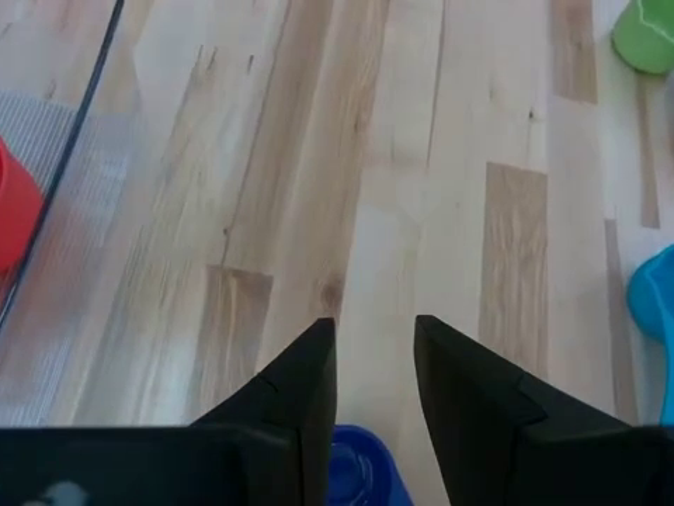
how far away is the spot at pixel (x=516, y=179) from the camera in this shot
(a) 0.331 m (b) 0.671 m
(a) 0.331 m
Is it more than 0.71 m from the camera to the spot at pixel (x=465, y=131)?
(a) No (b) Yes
(a) No
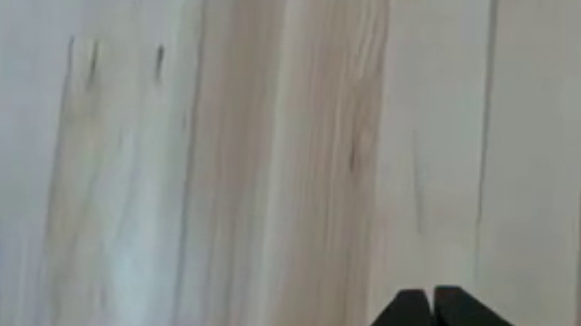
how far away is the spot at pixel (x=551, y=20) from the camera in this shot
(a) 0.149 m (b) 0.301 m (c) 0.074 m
(b) 0.301 m
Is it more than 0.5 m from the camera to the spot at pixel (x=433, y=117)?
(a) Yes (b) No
(b) No
